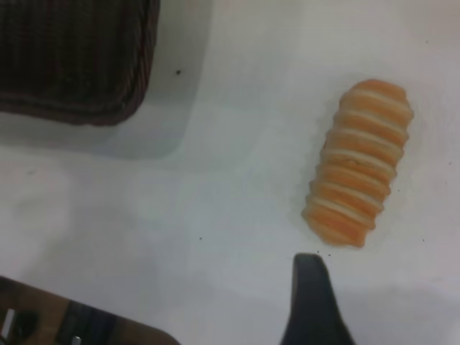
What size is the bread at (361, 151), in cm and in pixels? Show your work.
Physical size: about 14.8 cm
Endpoints: (331, 243), (385, 82)
Size in pixels = sqrt((385 - 331)^2 + (243 - 82)^2) = 170 px
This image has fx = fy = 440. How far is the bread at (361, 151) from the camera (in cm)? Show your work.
Distance from the camera = focal length * physical size / size in pixels = 440 * 14.8 / 170 = 38.3 cm
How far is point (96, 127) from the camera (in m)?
0.460
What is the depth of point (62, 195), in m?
0.445
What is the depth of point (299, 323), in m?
0.089
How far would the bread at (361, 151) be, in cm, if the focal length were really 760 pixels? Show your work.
Distance from the camera = focal length * physical size / size in pixels = 760 * 14.8 / 170 = 66.2 cm
